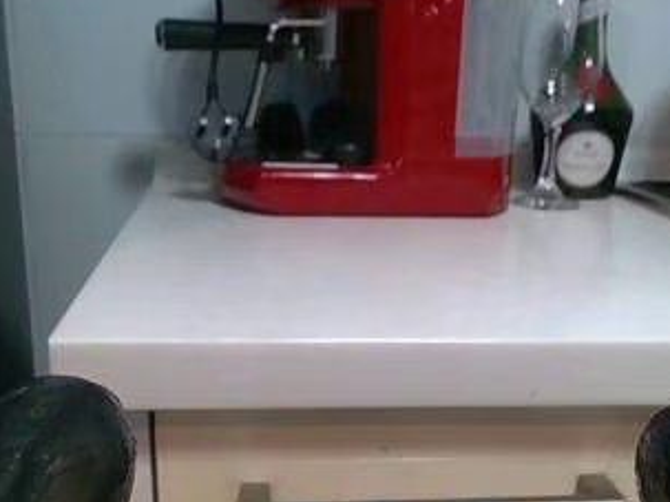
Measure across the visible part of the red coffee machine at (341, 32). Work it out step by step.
True size ≈ 28.0 cm
Edge pixels: (216, 19), (515, 52)
Size in the image = √((515 - 216)² + (52 - 19)²) = 301 px
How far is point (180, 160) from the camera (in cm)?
95.0
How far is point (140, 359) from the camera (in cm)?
42.4
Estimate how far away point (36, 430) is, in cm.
8.2
